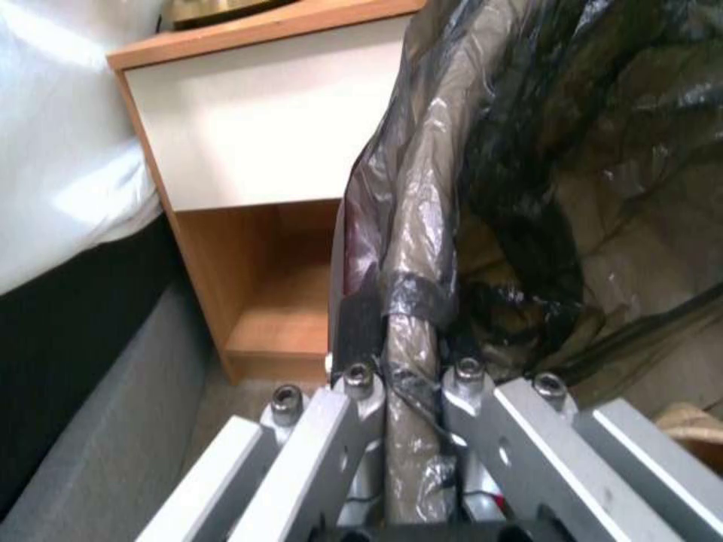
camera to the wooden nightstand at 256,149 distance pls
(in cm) 43.3
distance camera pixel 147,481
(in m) 0.490
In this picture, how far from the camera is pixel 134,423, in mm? 473
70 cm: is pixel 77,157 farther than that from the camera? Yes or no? no
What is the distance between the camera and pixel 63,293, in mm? 391
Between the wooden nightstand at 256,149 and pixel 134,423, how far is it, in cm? 30.9
